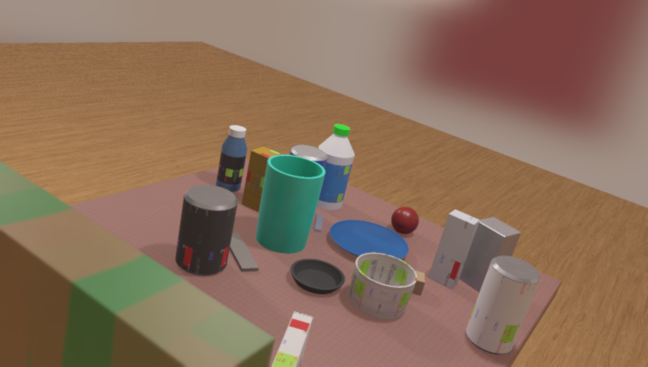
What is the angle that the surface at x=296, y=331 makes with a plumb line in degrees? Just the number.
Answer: 90
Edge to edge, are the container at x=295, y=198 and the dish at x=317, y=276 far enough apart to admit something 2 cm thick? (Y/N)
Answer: Y.
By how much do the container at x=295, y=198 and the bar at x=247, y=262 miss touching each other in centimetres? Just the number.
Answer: 3
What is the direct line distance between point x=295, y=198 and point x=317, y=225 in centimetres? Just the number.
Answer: 16
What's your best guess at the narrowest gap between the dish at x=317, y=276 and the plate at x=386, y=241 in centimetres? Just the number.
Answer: 6
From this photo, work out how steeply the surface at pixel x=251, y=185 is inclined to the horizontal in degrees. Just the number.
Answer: 90
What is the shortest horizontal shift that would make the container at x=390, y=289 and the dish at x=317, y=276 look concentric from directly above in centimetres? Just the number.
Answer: 9
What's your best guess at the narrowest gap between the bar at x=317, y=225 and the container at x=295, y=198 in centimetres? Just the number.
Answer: 4
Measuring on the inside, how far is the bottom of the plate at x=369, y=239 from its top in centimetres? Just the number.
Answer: 1
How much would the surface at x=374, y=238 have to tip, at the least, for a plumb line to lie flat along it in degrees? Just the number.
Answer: 89
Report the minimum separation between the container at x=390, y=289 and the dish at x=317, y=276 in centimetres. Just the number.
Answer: 1
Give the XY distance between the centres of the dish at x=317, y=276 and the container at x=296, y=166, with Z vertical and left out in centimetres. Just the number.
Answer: 12
